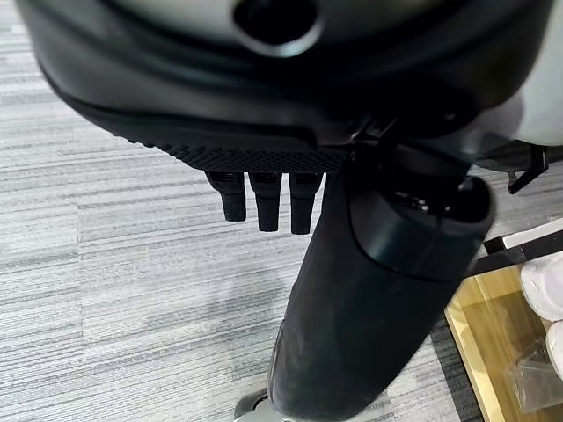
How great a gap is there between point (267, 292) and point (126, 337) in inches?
10.77

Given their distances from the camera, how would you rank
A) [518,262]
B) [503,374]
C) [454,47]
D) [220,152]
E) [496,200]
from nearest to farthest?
[454,47] < [220,152] < [518,262] < [503,374] < [496,200]

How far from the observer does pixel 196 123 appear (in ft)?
0.195

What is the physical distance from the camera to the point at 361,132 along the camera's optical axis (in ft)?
0.198

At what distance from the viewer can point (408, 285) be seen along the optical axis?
4.8 cm

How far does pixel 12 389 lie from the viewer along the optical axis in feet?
1.451

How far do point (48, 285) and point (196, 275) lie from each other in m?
0.269

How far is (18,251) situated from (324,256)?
2.326 feet

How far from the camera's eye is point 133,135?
0.213 feet

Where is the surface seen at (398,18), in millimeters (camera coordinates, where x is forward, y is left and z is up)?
(42, -16, 32)

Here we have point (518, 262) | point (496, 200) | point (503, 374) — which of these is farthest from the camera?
point (496, 200)

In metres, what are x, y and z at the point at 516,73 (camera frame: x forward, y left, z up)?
(0.049, -0.041, 0.028)

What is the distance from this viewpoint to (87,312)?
1.632 ft

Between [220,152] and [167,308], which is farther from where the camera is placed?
[167,308]

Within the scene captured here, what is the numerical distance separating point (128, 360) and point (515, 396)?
696 mm

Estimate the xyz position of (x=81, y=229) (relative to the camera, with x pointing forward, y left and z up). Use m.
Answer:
(0.540, 0.433, -0.017)

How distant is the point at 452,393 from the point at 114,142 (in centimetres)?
91.5

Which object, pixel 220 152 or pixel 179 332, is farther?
pixel 179 332

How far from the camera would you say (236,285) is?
55.0cm

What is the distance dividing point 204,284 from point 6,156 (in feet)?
1.690

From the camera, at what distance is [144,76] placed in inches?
1.96

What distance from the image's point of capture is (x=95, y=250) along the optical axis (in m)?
0.532

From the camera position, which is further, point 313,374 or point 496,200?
point 496,200
